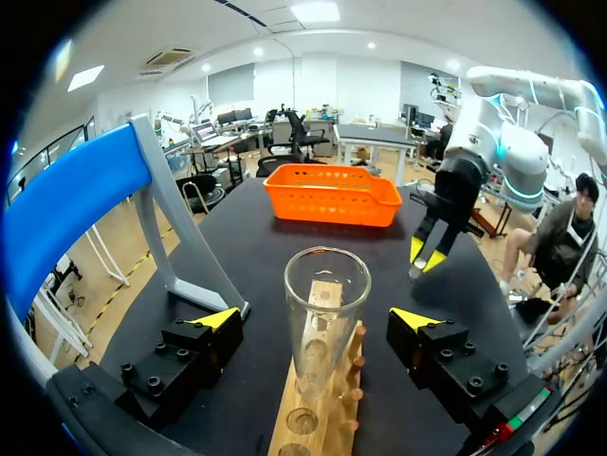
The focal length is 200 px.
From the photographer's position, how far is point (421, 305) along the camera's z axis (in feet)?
0.863

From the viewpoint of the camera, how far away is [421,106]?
378.6 cm

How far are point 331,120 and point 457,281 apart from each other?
370.2 cm

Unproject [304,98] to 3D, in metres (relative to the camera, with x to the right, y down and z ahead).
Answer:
(-0.206, -3.392, 4.064)

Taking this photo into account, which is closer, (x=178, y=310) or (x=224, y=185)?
(x=178, y=310)

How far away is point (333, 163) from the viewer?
3.287 metres

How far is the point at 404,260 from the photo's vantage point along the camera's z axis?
34.3 centimetres

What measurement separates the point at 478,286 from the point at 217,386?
44.6 centimetres

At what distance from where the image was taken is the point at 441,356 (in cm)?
5.4

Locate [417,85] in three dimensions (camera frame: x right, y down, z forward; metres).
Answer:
(2.620, -3.804, 3.470)

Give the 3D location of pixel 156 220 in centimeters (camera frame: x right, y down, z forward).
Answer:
(-20.7, -2.2, 20.5)

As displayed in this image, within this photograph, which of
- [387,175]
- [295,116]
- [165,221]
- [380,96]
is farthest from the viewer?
[380,96]

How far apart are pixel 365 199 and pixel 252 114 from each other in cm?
557.3

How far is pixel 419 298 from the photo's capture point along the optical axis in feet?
0.896

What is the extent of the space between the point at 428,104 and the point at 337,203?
18.057ft

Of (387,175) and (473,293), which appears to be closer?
(473,293)

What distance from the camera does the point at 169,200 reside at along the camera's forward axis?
6.10 inches

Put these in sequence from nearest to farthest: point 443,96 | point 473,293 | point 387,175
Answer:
point 473,293 → point 443,96 → point 387,175

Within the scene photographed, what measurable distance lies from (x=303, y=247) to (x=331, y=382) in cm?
24.8

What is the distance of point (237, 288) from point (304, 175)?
0.342m

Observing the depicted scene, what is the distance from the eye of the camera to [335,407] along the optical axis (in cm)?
14.8

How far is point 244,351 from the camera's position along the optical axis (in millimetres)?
213
